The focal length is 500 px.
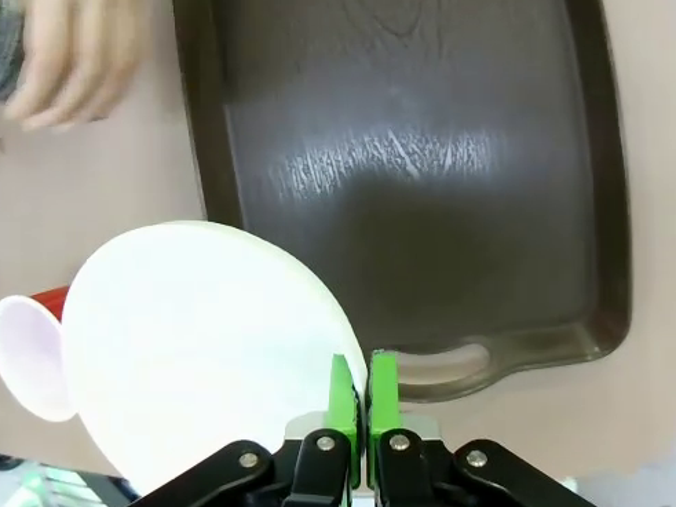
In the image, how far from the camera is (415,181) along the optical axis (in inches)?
13.07

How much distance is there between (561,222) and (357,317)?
161mm

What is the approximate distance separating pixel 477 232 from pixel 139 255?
0.806 ft

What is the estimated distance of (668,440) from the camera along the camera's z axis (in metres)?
0.339

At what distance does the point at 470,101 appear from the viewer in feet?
1.026

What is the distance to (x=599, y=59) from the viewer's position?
276 millimetres

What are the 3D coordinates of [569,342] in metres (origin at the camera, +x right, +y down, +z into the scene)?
(0.165, 0.064, 0.329)

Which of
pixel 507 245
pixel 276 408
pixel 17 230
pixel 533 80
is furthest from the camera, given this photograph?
pixel 17 230

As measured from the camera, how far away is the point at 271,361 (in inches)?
5.86

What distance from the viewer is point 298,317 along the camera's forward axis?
141 mm

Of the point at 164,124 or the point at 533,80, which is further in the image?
the point at 164,124

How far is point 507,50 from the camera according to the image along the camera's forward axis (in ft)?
0.983

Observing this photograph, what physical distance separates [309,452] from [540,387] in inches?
11.98

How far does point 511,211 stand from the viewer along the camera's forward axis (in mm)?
325

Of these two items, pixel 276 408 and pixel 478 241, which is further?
pixel 478 241

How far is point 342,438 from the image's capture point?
0.106m

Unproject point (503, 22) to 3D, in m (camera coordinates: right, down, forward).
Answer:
(0.109, -0.153, 0.296)

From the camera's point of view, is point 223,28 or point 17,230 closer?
point 223,28

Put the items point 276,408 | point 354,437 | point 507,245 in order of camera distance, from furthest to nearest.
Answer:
point 507,245 → point 276,408 → point 354,437

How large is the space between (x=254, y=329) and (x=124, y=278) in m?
0.044

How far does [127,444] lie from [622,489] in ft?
4.303

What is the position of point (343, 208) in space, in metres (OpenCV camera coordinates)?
(0.004, -0.031, 0.346)

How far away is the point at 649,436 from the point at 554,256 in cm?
18.6
